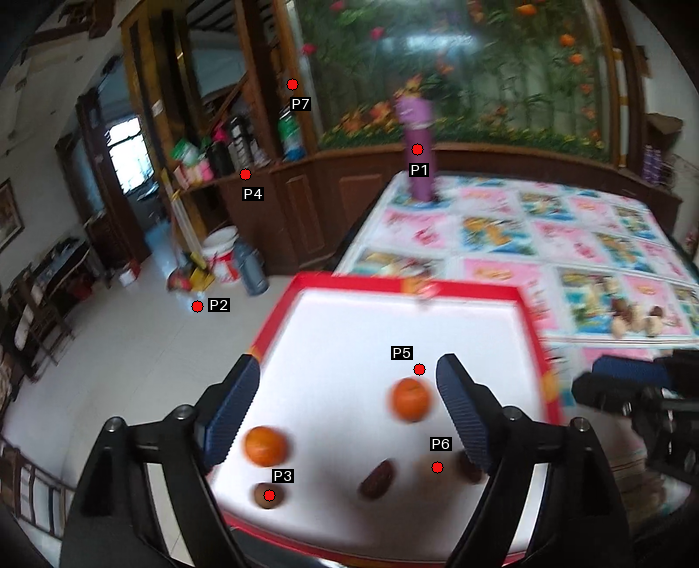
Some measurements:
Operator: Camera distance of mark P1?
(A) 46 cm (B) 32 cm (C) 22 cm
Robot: A
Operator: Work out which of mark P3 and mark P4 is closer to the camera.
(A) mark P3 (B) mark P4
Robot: A
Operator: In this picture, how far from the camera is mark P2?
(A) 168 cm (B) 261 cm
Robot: A
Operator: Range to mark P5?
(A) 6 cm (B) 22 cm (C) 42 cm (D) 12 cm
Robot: B
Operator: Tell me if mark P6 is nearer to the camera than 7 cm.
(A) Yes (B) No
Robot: B
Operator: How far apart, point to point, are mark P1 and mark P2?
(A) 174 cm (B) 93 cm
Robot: A
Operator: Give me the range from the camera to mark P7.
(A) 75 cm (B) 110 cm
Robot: B
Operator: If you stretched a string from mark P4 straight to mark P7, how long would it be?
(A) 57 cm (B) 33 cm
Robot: A
